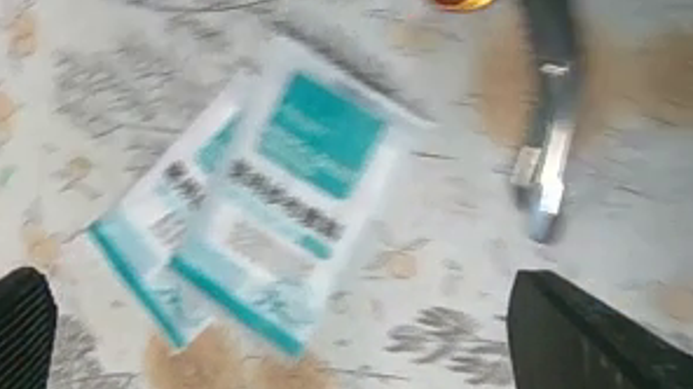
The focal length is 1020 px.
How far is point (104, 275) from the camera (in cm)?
39.5
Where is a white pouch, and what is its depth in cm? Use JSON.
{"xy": [321, 144], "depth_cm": 33.5}
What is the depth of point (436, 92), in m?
0.322
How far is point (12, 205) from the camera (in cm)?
40.8
